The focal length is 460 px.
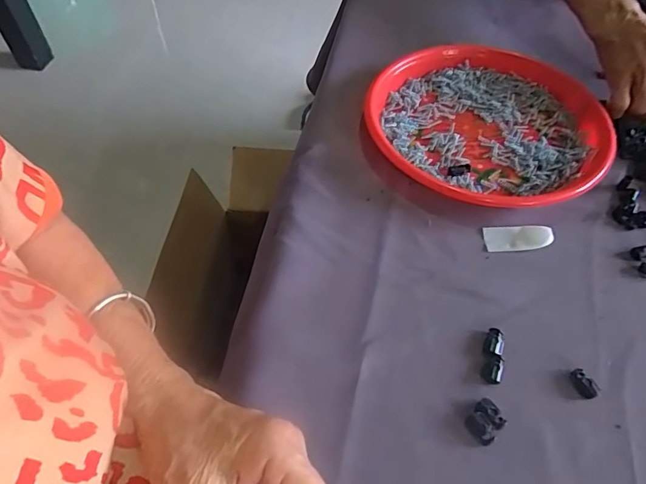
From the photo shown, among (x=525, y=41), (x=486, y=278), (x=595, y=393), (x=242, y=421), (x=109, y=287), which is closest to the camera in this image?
(x=242, y=421)

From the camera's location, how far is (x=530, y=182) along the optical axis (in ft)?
1.416

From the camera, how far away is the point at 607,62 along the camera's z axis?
477 millimetres

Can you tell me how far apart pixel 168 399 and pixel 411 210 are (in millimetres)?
270

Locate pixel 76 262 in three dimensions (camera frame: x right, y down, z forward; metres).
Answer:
(-0.157, 0.013, 0.294)

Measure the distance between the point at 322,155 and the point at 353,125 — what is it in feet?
0.183

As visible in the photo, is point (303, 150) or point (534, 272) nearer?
point (534, 272)

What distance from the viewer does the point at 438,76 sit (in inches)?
20.60

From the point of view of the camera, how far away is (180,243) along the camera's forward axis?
2.725ft

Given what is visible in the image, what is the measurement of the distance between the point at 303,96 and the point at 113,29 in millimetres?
1059

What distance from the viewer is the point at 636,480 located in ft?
0.963

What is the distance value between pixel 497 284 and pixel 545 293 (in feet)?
0.124

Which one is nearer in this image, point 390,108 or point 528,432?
point 528,432

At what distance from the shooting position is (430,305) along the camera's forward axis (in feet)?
1.190

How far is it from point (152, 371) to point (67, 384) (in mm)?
46

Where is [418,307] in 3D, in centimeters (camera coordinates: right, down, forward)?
(7.5, 5.2, 36.1)

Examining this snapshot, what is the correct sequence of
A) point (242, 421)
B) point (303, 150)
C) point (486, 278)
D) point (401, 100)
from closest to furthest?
point (242, 421) < point (486, 278) < point (303, 150) < point (401, 100)

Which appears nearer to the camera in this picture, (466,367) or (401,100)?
(466,367)

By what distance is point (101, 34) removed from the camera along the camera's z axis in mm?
1876

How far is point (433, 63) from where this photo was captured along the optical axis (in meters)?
0.530

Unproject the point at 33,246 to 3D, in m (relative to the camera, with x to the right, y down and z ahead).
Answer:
(-0.179, 0.003, 0.284)

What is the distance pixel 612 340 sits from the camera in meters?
0.351

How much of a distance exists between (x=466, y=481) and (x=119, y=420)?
210 mm
